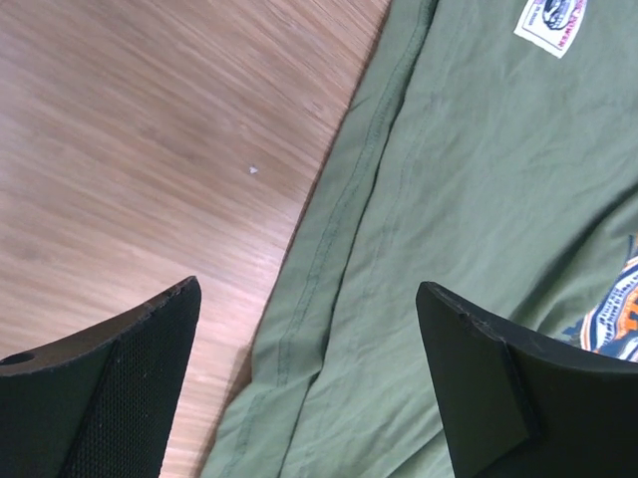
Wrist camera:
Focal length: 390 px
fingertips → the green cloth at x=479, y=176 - 14.6 cm
